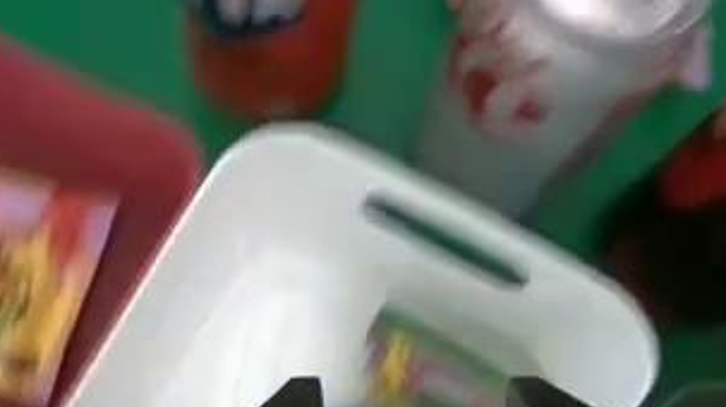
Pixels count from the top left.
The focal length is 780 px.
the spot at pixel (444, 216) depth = 9.1 inches
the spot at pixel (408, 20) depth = 13.6 inches
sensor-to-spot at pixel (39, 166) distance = 11.4 inches
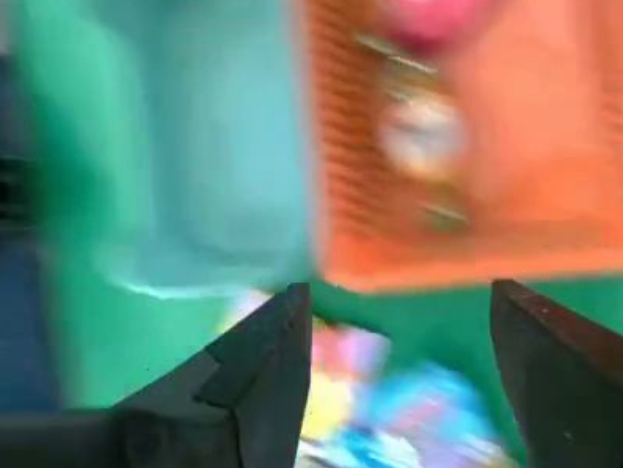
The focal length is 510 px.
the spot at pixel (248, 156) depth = 10.4 inches
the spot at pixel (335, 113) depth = 7.7 inches
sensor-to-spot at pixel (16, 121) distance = 13.2 inches
